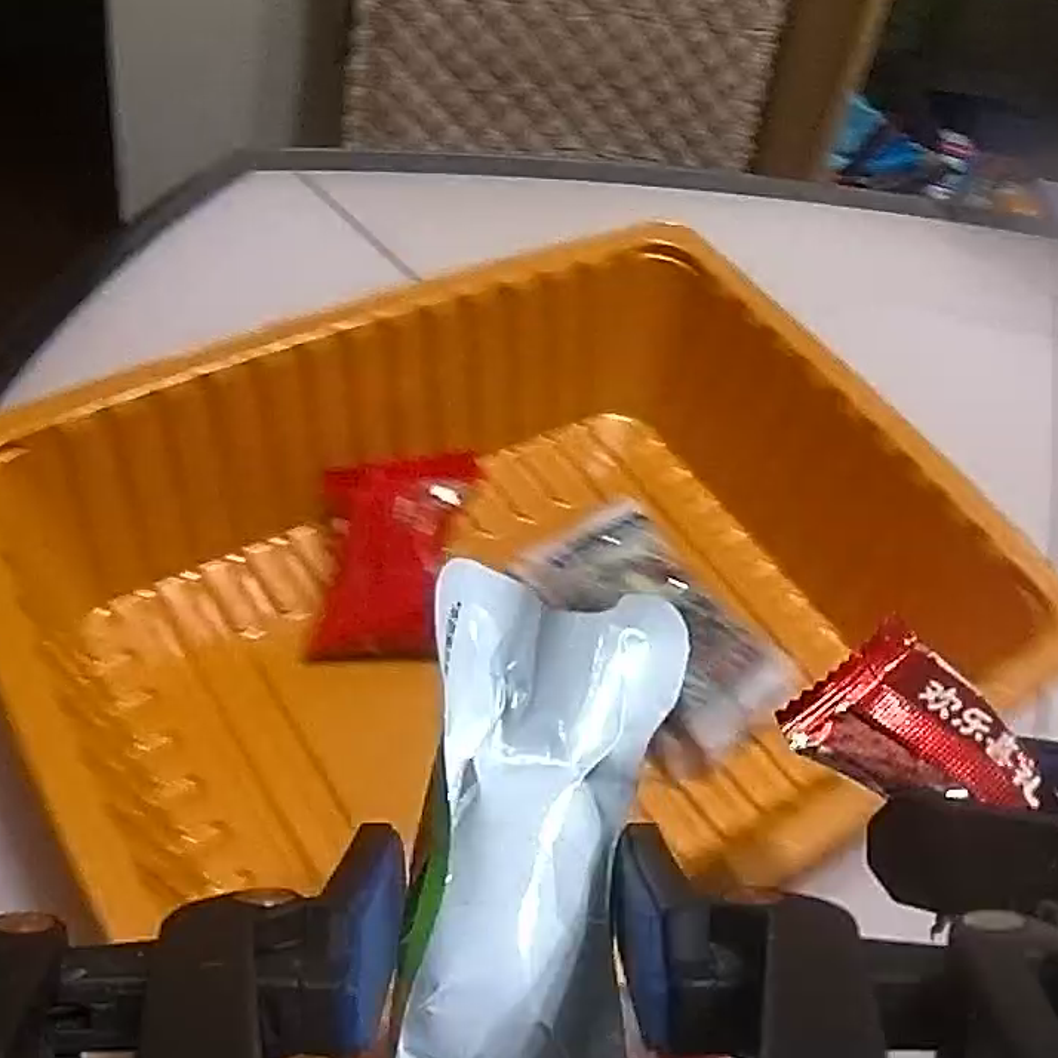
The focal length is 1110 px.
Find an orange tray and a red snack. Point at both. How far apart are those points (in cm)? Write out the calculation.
Orange tray: pixel (134, 528), depth ~ 32.2 cm
Red snack: pixel (388, 507), depth ~ 32.8 cm
Difference in the image plane ~ 7.8 cm
Depth difference = 32.8 - 32.2 = 0.6 cm
Total distance = sqrt(difference in the image plane**2 + depth difference**2) = sqrt(7.8**2 + 0.6**2) = 7.8 cm
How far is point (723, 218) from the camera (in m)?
0.528
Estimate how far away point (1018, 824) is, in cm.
14.5
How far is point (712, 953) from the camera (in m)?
0.105
